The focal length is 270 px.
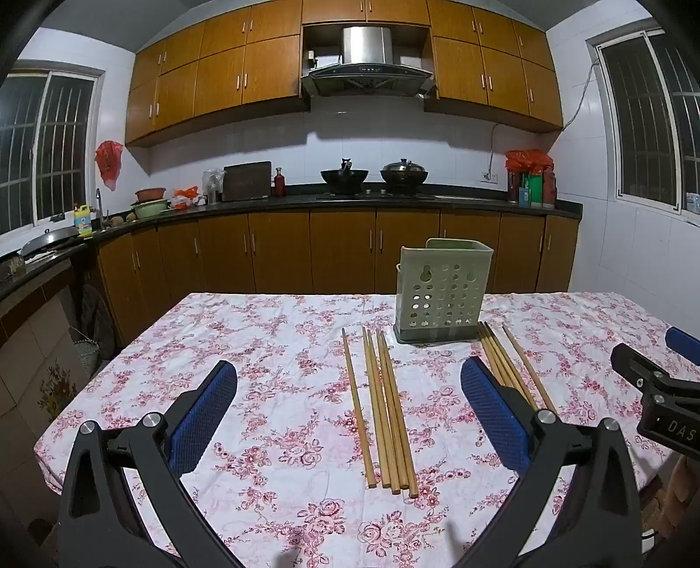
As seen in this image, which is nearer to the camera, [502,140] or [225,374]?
[225,374]

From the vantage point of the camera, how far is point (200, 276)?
65.91 inches

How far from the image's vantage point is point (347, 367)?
0.341 metres

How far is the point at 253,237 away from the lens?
157.3 cm

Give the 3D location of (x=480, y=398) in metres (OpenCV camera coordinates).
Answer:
(0.052, 0.046, 0.091)

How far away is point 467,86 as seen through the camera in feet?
4.475

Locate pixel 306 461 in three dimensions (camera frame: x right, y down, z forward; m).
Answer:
(-0.039, 0.161, 0.204)

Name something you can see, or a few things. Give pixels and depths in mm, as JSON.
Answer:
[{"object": "utensil holder", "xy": [442, 293], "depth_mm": 365}, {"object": "table", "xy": [271, 437], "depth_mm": 229}]

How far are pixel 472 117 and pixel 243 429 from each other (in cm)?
240.8

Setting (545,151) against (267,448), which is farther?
(545,151)

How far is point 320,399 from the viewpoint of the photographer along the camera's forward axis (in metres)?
0.285

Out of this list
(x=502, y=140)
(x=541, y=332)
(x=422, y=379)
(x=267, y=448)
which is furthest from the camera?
(x=502, y=140)

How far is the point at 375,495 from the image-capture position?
170 mm

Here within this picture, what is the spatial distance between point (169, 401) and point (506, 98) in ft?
7.556

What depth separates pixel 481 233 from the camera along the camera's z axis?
60.04 inches

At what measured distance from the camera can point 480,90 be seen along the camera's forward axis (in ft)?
4.476

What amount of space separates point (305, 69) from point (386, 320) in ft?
6.336

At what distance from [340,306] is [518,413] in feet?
1.489
